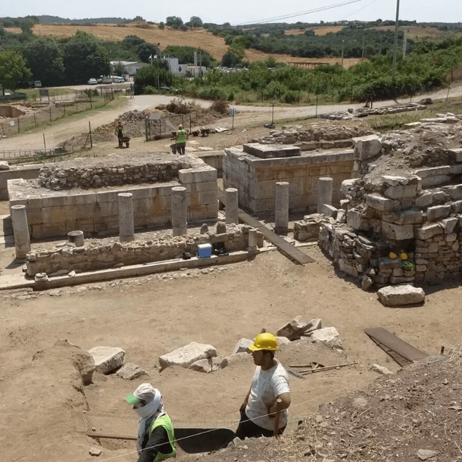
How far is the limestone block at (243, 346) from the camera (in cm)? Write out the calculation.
Edge pixels: (231, 354), (252, 340)
Physical span ≈ 42.0 cm
Span in the image = √((252 − 231)² + (354 − 340)²) = 25 px
Focal length ≈ 560 px
Distance = focal length × physical span / span in the image = 560 × 42.0 / 25 = 940.8 cm
